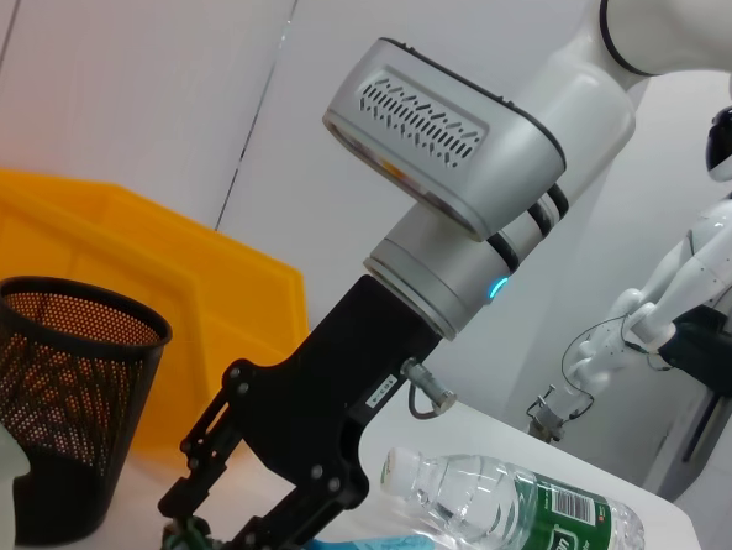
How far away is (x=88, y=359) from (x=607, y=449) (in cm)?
228.6

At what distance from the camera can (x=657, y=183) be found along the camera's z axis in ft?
7.629

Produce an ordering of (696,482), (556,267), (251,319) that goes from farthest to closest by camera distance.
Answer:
(696,482) > (556,267) > (251,319)

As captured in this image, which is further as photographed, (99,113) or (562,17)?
(562,17)

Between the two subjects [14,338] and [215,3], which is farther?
[215,3]

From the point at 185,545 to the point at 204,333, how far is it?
0.391ft

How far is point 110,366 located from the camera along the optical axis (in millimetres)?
338

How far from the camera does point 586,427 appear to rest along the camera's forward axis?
2.381 meters

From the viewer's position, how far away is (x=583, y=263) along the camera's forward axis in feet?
7.887

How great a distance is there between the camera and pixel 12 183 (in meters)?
0.511

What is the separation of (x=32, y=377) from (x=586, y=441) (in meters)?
2.277

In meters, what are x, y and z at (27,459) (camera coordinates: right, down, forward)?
(-0.151, 0.082, 0.337)

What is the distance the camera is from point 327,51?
2.875 ft

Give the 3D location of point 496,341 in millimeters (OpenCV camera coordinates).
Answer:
(152, 77, 872)

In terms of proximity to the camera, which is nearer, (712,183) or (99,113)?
(99,113)

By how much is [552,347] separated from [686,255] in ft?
1.970

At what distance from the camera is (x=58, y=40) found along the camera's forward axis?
552mm

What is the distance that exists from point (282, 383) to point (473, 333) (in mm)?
558

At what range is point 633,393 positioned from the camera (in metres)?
2.348

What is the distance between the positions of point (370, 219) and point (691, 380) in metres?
1.596

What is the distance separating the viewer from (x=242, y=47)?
0.809 meters

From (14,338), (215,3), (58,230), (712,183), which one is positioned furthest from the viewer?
(712,183)

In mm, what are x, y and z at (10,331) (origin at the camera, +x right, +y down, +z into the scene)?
(-153, 25, 326)
